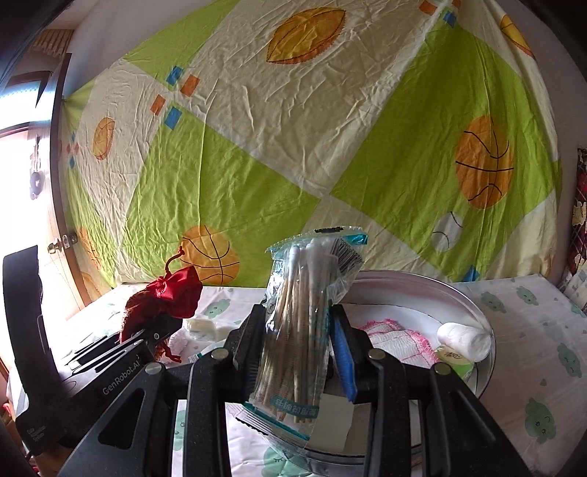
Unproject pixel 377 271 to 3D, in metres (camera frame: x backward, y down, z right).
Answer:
(-0.311, 0.027, 0.118)

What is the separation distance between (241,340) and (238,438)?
0.17m

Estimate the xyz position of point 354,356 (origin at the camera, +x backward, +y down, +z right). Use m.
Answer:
(-0.074, 0.038, 0.021)

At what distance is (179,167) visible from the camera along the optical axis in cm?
36.8

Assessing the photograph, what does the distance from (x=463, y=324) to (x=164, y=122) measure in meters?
0.60

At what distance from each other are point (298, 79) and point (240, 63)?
11.3cm

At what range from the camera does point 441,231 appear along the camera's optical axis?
32.6cm

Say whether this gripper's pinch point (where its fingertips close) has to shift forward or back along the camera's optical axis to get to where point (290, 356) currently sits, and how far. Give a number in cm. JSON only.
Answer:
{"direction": "back", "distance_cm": 3.4}

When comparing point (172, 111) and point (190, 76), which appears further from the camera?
point (172, 111)

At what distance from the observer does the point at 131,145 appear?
372 millimetres

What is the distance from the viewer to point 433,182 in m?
0.31

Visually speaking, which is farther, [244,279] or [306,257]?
[244,279]

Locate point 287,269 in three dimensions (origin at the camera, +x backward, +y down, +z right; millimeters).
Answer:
(-117, 9, -4)

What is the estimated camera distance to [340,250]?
118 millimetres

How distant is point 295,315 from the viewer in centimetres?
10.4

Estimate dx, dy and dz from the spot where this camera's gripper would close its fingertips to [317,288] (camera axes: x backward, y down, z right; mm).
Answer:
(20, -19, 9)

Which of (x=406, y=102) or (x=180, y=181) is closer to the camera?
(x=406, y=102)

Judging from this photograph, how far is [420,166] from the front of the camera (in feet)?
1.00

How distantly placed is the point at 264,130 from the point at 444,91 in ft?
1.02

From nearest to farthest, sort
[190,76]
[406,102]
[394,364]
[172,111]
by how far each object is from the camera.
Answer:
[394,364] < [406,102] < [190,76] < [172,111]

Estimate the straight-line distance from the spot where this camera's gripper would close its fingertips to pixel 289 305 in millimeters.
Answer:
24

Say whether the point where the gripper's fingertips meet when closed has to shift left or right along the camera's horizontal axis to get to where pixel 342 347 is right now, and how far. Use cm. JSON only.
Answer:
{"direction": "right", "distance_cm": 1.8}

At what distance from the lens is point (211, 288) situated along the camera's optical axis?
1.578 feet

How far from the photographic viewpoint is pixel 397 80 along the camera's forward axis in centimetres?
23.9

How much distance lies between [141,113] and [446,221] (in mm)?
652

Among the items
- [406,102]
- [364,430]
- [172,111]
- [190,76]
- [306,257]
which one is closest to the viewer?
[306,257]

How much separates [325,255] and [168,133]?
42.4 cm
